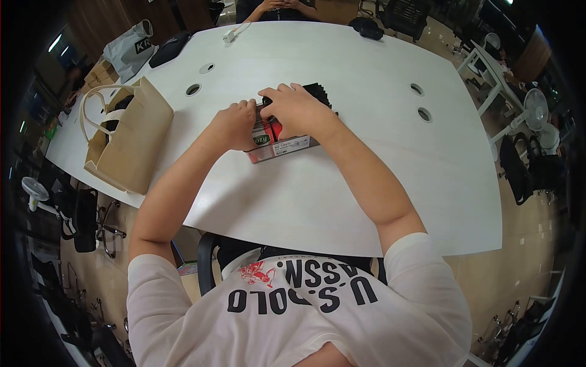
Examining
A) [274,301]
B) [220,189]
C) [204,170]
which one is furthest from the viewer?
[220,189]

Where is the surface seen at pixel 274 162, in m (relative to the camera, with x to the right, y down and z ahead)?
(-0.050, -0.046, 0.431)

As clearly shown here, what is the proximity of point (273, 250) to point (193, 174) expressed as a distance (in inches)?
11.26

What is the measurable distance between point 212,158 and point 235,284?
0.23 m

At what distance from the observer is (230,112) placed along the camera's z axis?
31.5 centimetres

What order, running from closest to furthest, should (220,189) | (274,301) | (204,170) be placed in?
(274,301) < (204,170) < (220,189)

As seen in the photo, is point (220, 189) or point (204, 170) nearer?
point (204, 170)

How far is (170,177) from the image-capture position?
0.817ft

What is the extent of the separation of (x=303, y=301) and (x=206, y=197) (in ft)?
1.01

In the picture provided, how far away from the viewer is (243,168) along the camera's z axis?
432mm

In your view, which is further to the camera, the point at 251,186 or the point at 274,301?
the point at 251,186

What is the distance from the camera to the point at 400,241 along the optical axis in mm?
267

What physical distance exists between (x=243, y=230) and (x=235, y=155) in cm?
18.2

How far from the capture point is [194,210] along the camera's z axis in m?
0.39

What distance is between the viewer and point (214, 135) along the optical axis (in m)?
0.27

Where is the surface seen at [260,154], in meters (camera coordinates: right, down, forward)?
(-0.082, -0.062, 0.414)

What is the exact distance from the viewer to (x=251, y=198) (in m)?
0.41

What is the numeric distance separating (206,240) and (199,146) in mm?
355

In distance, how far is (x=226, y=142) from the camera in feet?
0.93

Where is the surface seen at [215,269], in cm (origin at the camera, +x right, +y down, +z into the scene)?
(-26.1, 28.1, 51.7)

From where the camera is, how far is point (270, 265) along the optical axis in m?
0.37

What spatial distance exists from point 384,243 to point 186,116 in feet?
2.15
